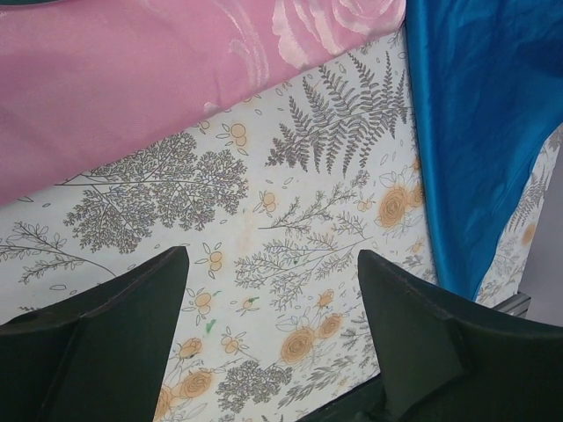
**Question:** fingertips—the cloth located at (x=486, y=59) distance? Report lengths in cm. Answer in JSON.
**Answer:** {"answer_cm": 35.9}

